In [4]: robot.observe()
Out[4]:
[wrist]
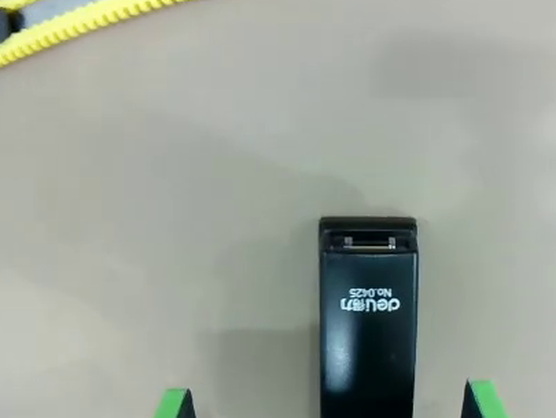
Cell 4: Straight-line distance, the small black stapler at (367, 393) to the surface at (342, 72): 9.9 centimetres.
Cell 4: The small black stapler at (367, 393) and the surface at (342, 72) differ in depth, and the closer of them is the small black stapler at (367, 393).
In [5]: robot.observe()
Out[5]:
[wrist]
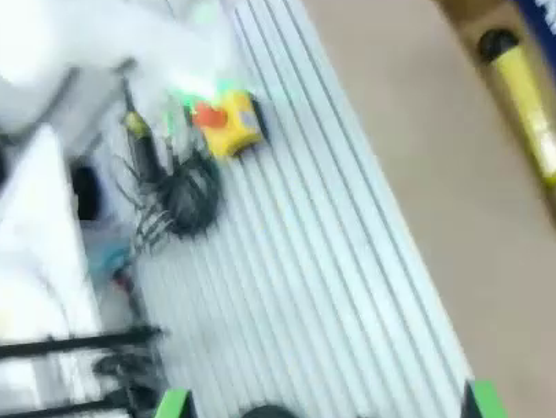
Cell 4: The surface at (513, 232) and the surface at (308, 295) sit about 7.6 centimetres from each other.
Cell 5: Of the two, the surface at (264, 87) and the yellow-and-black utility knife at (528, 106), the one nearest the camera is the yellow-and-black utility knife at (528, 106).
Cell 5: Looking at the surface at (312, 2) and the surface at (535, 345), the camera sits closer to the surface at (535, 345).
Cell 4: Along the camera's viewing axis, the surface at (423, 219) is 16.2 centimetres out.
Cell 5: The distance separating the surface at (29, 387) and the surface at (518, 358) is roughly 99.8 centimetres.
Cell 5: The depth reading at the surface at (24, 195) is 116.5 centimetres.
